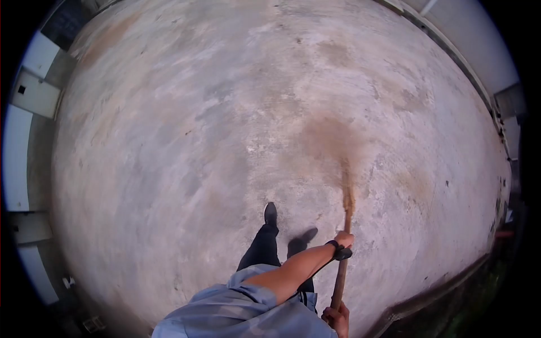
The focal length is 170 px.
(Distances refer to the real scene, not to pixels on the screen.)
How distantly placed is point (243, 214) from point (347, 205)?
0.879 metres

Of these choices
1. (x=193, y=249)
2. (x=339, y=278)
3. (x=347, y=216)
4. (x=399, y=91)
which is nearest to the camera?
(x=339, y=278)

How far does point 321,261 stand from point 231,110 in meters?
1.384

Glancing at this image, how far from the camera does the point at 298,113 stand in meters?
1.435

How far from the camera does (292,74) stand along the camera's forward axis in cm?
149.0

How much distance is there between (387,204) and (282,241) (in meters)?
1.077

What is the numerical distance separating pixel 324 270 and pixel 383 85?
1988 millimetres

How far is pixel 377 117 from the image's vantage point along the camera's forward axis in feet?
4.663

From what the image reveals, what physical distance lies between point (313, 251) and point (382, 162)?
1435 mm

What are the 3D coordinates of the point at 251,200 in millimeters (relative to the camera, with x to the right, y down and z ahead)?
(-131, 315, 1371)

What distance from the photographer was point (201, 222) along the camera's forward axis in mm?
1331

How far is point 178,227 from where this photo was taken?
1.326 m

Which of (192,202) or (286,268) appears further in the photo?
(192,202)

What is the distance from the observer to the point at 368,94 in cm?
143.6

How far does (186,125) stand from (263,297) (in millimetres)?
1534

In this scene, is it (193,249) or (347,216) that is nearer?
(347,216)

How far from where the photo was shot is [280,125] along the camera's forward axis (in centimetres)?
143.9

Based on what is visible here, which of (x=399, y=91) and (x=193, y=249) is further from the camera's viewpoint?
(x=399, y=91)

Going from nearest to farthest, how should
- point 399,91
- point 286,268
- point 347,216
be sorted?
point 286,268 → point 347,216 → point 399,91

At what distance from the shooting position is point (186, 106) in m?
1.461

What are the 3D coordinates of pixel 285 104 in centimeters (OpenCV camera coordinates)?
(15.6, -49.1, 144.9)

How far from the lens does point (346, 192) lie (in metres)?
0.809

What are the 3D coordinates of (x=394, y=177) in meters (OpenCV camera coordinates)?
(1.277, 0.159, 1.393)
